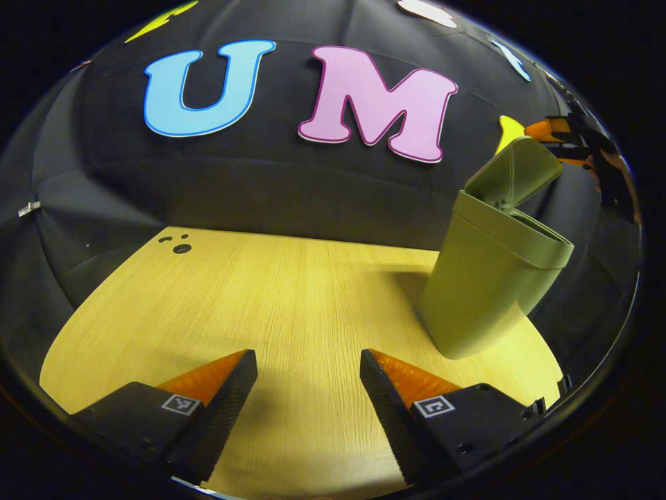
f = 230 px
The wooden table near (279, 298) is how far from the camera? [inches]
16.8 inches.
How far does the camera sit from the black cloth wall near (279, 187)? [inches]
20.8 inches.
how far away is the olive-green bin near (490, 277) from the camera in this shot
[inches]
9.8 inches.
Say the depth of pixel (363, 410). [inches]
9.2 inches.
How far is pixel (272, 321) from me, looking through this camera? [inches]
14.5 inches.
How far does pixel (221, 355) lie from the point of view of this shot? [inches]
10.8 inches.
